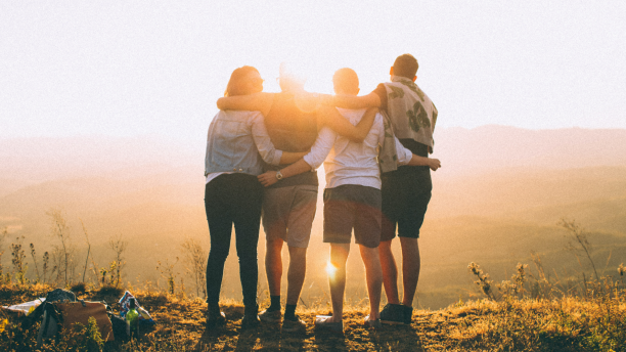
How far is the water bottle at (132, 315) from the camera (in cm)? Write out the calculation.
Edges: (131, 297), (132, 337)
True size ≈ 33.1 cm
Size in pixels = √((132 − 131)² + (337 − 297)²) = 40 px
Focal length ≈ 360 px
Distance = focal length × true size / size in pixels = 360 × 33.1 / 40 = 297.9 cm
